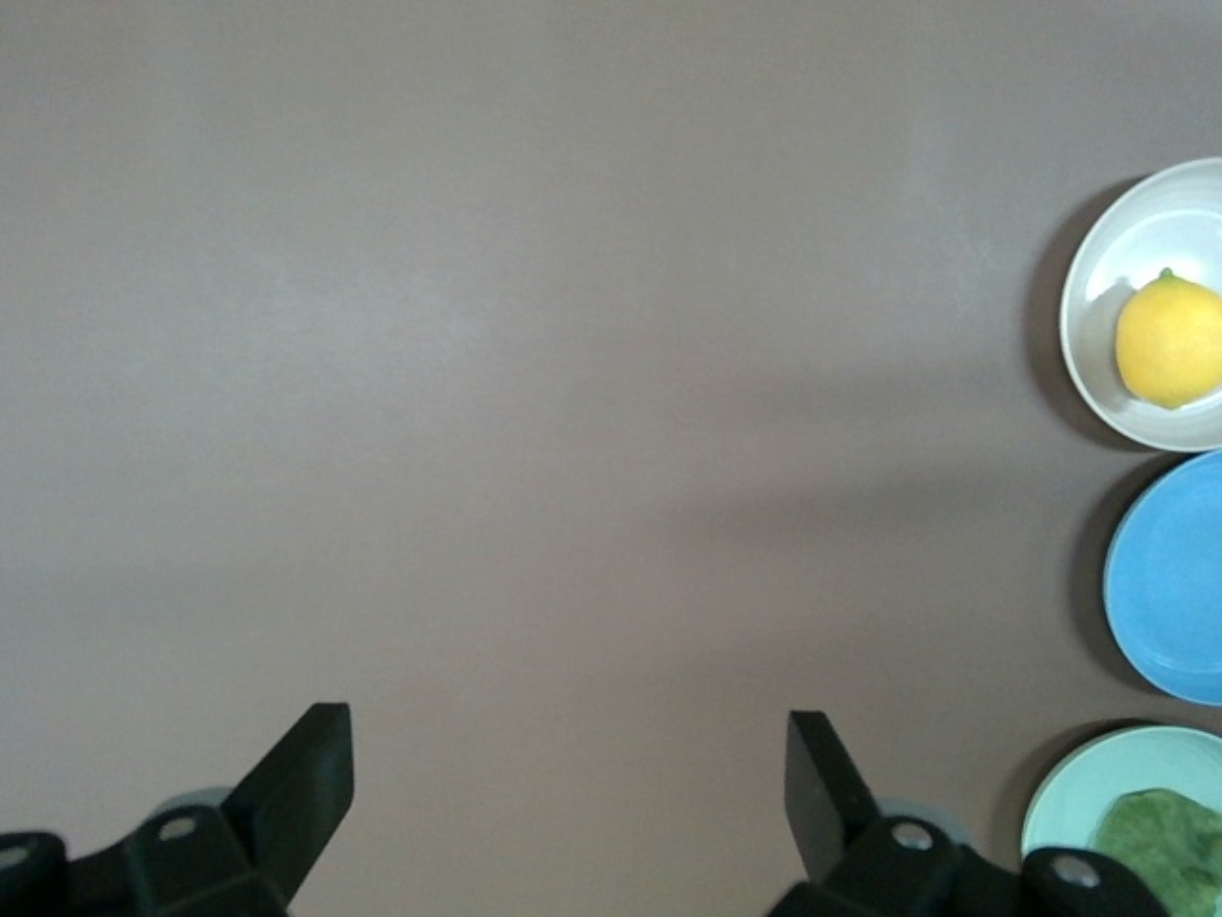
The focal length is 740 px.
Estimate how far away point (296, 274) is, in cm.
52.1
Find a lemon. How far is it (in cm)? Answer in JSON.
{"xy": [1171, 342], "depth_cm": 47.5}
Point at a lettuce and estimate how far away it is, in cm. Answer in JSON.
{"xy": [1161, 841], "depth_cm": 56.7}
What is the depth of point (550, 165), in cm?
51.2
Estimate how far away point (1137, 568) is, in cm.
54.8
